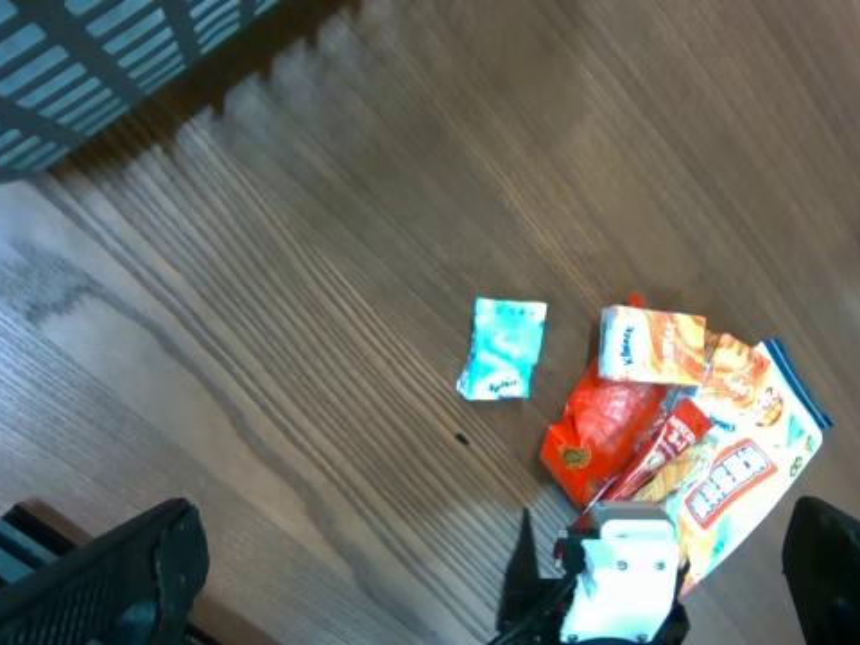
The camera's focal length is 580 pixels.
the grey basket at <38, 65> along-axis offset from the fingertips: 6 inches
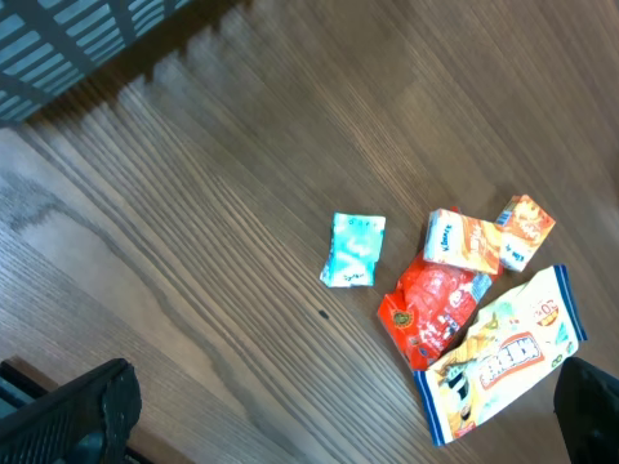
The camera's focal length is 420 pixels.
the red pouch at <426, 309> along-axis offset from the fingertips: 11 inches
